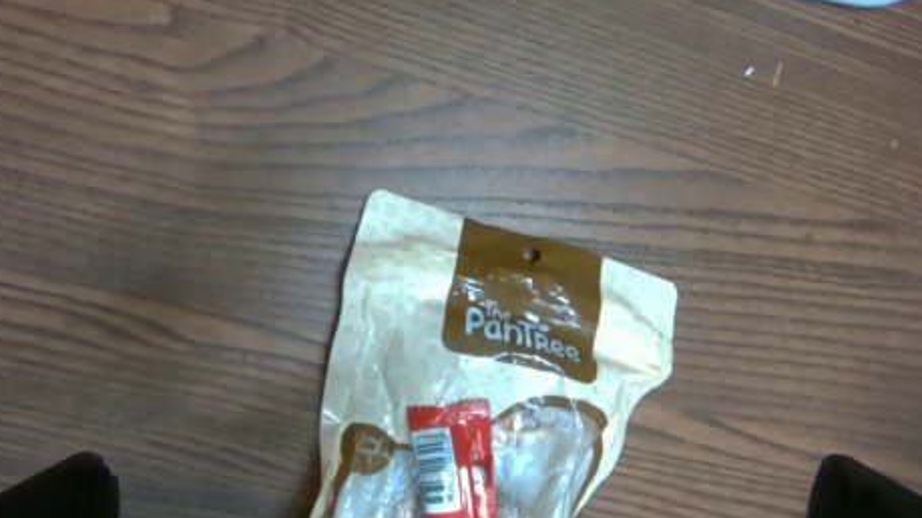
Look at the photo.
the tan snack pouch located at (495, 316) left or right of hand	Right
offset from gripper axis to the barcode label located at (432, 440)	Left 0.8cm, down 10.9cm
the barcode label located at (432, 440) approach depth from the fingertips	13.4cm
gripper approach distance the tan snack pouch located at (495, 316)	16.8cm
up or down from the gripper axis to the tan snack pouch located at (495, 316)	Down
